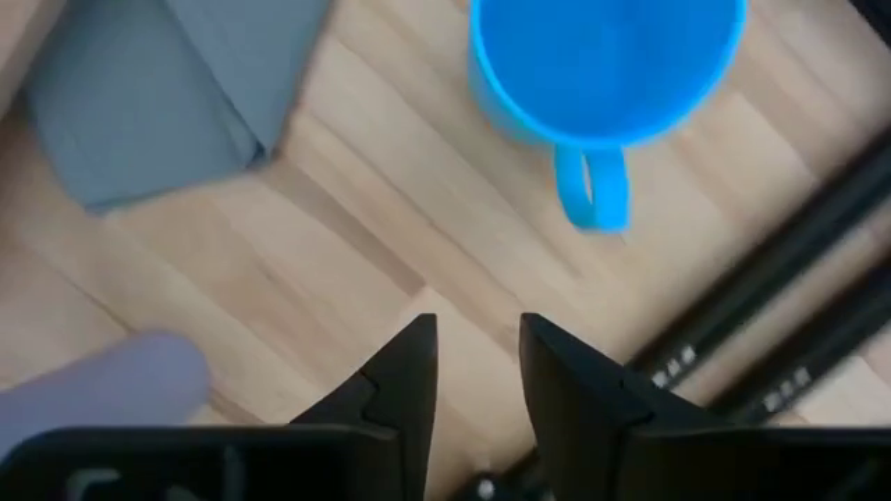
Operator: In the image from the wrist camera, what shift lines the gripper up on the grey cloth at [162, 85]?
[a] 15.2 cm right, 5.5 cm up
[b] 15.2 cm left, 5.5 cm up
[c] 15.2 cm right, 5.5 cm down
[d] 15.2 cm left, 5.5 cm down
Robot: [b]
Operator: How deep is the grey cloth at [162, 85] relative to the fingertips, in the gripper's pointing direction?
[a] 14.8 cm
[b] 8.1 cm
Robot: [a]
